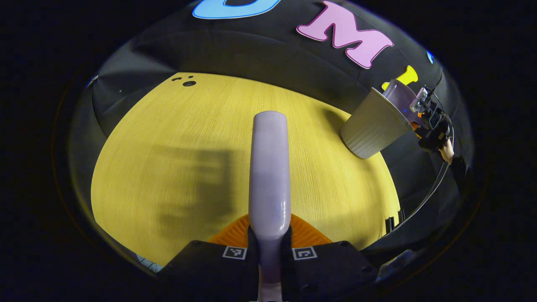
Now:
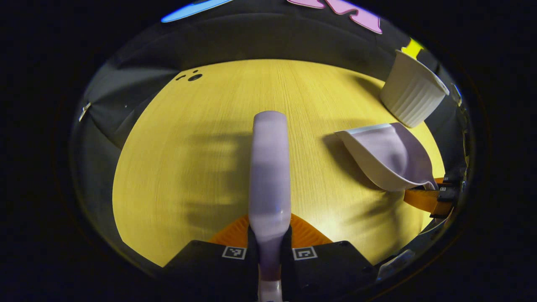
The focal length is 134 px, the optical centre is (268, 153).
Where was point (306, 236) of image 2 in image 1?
on the gripper
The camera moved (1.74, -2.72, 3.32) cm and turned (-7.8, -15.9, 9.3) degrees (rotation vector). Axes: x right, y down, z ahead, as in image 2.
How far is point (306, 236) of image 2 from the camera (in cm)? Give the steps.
In image 1: it moves with the camera, so can't triangulate
Estimated depth ≈ 8.3 cm
